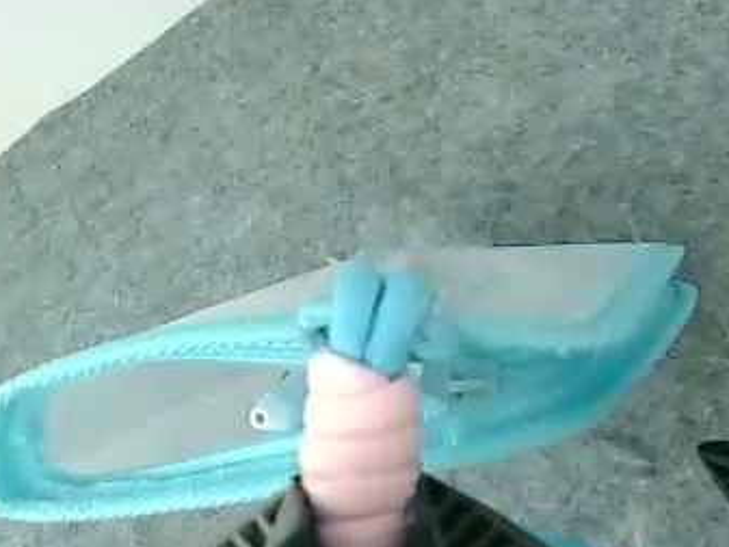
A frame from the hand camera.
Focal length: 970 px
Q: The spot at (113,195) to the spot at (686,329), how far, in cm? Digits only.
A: 25.1
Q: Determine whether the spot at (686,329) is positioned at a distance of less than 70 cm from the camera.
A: yep
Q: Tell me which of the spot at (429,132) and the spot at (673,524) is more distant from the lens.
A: spot at (429,132)
